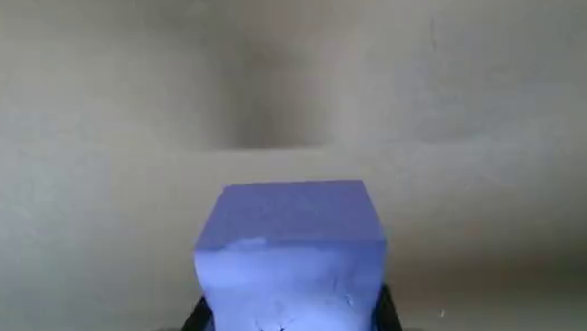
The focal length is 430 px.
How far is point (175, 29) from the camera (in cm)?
24.2
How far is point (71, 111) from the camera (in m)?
0.259
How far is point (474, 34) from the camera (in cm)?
24.6
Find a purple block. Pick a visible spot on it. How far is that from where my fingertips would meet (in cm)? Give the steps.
Where the fingertips would meet: pixel (300, 300), depth ≈ 15.6 cm
Purple block: pixel (290, 254), depth ≈ 13.2 cm
Forward = object depth - fingertip depth = 13.2 - 15.6 = -2.4 cm
Right of the fingertips ≈ -0.2 cm
Down from the fingertips ≈ -2.3 cm
Total distance = √(forward² + right² + down²) = √((-2.4)² + (-0.2)² + (-2.3)²) = 3.3 cm
